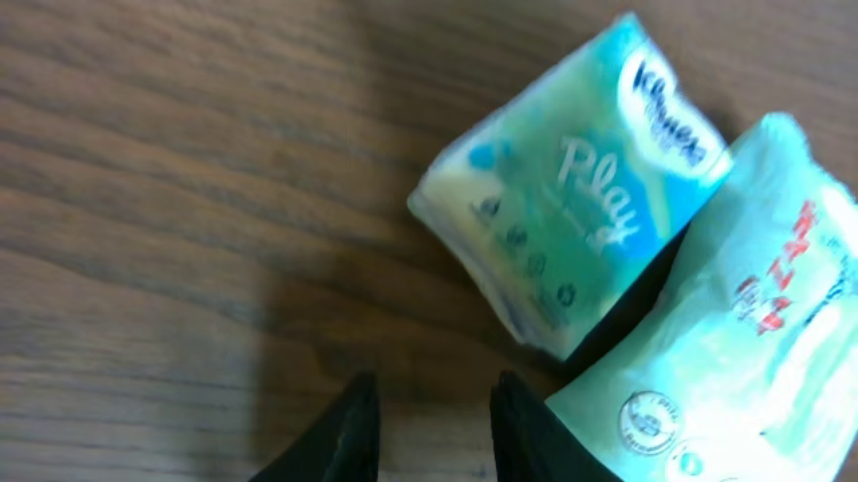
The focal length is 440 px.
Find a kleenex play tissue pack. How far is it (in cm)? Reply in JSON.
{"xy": [577, 201], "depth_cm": 9.6}
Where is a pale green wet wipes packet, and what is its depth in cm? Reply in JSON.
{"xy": [731, 334], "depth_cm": 10.4}
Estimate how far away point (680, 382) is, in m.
0.101
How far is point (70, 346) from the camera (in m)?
0.099
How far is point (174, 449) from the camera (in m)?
0.101
